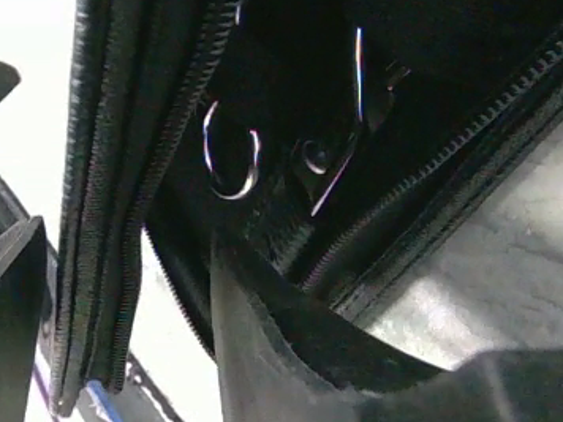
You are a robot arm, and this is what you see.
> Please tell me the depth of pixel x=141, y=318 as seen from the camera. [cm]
~30.8 centimetres
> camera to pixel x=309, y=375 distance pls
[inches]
~2.8 inches
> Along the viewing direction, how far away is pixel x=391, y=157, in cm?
~13.6 centimetres
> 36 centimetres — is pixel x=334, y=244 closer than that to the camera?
yes
